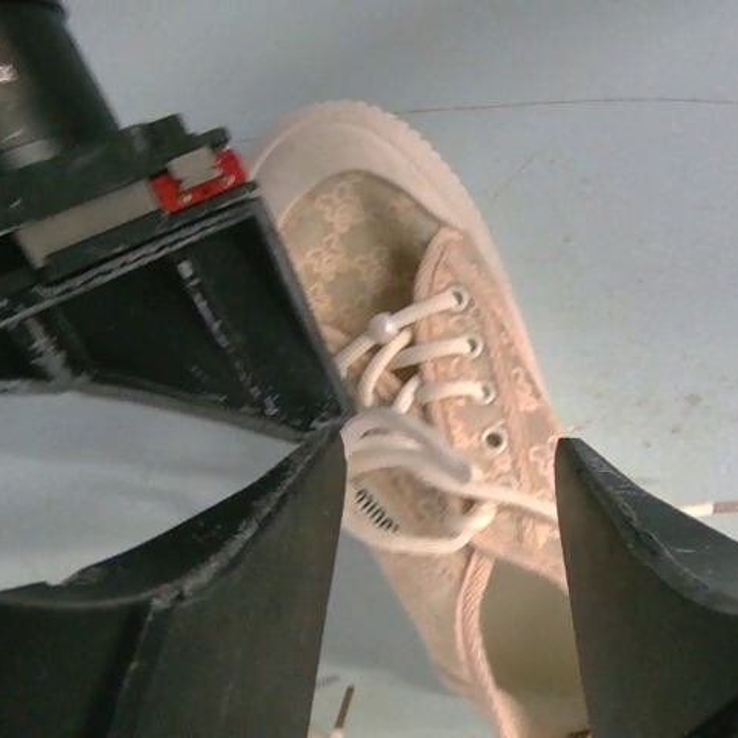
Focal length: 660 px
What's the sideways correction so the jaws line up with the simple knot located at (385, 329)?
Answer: 0.019 m to the left
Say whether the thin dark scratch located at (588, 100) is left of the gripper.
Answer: No
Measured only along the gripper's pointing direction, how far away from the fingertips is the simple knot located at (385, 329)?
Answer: 0.062 m
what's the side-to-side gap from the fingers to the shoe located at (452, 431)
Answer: 0.002 m to the right
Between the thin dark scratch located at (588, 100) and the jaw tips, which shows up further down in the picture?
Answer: The jaw tips
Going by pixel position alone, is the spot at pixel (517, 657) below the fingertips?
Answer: Yes
